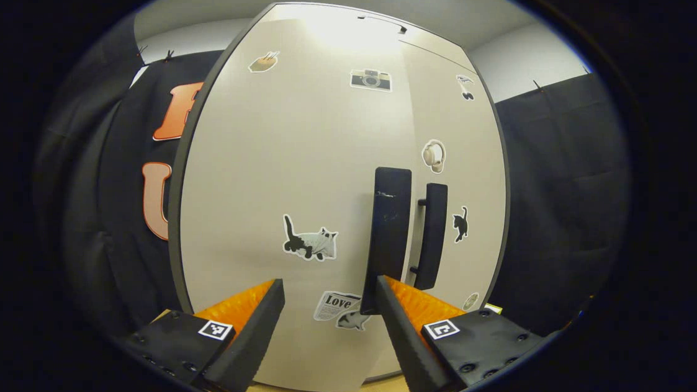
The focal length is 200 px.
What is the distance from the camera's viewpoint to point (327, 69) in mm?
215

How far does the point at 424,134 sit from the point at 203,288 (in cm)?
35.7

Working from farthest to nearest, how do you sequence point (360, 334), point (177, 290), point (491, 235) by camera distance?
point (491, 235) → point (360, 334) → point (177, 290)

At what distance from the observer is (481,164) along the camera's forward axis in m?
0.271

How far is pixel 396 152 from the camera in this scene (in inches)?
9.01

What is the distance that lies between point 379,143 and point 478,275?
0.306 meters

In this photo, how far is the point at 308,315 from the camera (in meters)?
0.193

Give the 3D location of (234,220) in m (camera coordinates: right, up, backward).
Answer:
(-0.116, -0.030, -0.178)

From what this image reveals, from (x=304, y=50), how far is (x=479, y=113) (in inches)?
12.82

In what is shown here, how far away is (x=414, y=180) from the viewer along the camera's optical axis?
0.232 meters

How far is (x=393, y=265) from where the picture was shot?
0.157 meters

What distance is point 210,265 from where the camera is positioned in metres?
0.167

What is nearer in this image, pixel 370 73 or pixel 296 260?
pixel 296 260

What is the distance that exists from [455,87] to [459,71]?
3.04 inches

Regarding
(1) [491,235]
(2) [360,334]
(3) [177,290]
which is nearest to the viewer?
(3) [177,290]

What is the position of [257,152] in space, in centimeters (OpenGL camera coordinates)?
(-9.5, 5.1, -18.8)

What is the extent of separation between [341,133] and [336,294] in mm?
208

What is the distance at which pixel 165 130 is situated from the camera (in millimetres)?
461

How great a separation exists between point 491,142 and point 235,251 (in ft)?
1.430

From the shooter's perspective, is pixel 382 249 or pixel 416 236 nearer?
pixel 382 249

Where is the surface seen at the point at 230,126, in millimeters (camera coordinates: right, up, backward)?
(-130, 88, -180)

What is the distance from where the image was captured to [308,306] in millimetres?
194
